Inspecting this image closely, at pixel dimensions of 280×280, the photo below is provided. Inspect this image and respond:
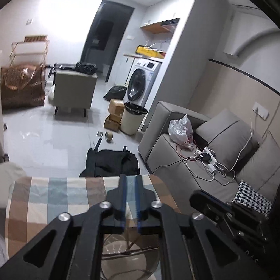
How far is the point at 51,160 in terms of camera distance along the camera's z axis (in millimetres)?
797

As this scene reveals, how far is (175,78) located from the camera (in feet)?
4.410

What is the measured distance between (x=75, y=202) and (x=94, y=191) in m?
0.078

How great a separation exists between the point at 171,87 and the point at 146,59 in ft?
1.771

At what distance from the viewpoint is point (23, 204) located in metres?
0.233

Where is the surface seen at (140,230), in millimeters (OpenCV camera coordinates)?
(2, 53, 65)

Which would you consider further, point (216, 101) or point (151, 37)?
point (151, 37)

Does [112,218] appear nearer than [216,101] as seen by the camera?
Yes

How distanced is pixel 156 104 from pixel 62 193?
1.343m

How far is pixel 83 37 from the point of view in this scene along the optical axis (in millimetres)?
1624

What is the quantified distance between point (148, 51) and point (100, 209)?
198.5cm

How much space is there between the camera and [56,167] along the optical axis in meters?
0.774

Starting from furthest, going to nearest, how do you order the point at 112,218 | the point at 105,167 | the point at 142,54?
the point at 142,54
the point at 105,167
the point at 112,218

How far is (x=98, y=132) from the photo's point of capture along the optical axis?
1290mm

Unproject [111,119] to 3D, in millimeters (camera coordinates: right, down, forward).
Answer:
(-327, -234, 1499)

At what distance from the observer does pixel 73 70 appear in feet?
3.813

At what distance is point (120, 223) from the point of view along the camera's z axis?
0.067m
